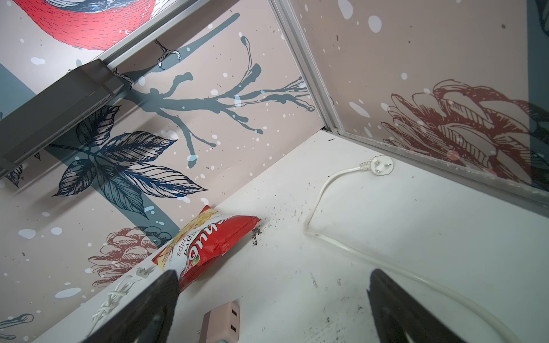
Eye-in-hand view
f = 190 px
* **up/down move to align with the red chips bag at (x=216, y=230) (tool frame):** 0.171 m down
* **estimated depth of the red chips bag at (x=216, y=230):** 0.359 m
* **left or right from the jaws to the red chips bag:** left
